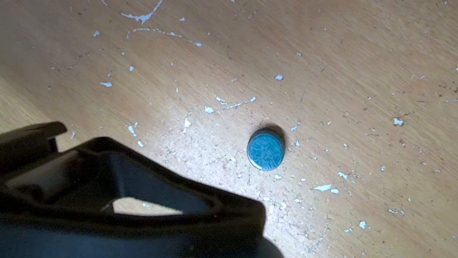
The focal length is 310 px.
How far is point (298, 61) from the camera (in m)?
0.266
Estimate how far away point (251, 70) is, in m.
0.276
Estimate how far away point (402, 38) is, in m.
0.247
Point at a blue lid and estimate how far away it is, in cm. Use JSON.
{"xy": [266, 146], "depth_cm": 27.3}
